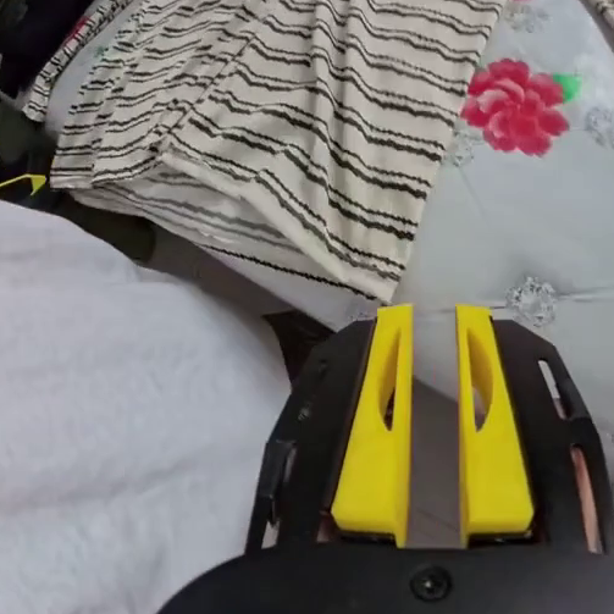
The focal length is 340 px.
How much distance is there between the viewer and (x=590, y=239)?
150 millimetres

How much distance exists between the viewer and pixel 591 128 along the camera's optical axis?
0.146 meters

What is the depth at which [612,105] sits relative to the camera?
0.454 ft

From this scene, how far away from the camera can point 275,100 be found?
22.7cm

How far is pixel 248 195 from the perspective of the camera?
9.12 inches

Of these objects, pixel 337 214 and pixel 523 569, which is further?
pixel 337 214

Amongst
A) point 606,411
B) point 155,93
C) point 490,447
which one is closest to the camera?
point 490,447

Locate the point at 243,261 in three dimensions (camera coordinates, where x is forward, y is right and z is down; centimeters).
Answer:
(26.1, -4.9, -3.4)

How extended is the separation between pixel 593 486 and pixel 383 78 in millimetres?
244

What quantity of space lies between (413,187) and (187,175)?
0.566ft

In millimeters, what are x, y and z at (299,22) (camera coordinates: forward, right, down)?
(225, -23, -226)

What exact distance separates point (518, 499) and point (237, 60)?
1.070ft

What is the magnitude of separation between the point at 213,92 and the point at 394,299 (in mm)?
221

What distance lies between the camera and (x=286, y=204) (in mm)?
220

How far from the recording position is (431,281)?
0.191 meters

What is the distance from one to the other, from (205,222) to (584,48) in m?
0.308

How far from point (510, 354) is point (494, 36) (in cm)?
23.4

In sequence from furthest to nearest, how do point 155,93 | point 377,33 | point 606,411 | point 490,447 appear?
point 155,93, point 377,33, point 606,411, point 490,447

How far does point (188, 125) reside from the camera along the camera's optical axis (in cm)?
25.4

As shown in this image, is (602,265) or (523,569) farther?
(602,265)

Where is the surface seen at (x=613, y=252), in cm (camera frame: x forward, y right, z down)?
(14.4, 17.7, -3.6)

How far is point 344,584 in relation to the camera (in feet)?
0.143

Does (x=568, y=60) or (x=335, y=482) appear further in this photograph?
(x=568, y=60)
